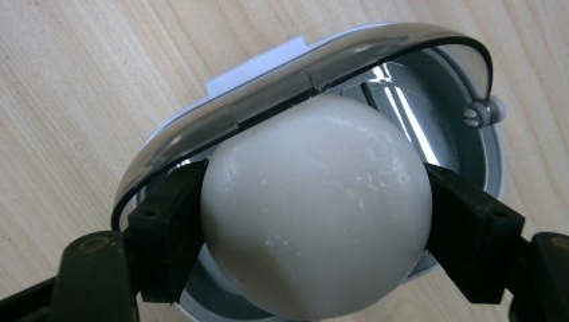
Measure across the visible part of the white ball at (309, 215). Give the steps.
Physical size ≈ 6.1 cm
Endpoints: (217, 262), (420, 161)
Size in pixels = √((420 - 217)² + (262 - 161)²) = 227 px
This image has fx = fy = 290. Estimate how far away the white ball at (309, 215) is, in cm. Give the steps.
Distance from the camera = focal length · physical size / size in pixels = 290 · 6.1 / 227 = 7.8 cm
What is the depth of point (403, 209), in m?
0.075
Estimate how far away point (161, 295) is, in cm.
7.0
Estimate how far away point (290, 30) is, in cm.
13.2
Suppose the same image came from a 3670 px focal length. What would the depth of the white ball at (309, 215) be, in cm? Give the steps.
Distance from the camera = focal length · physical size / size in pixels = 3670 · 6.1 / 227 = 98.6 cm
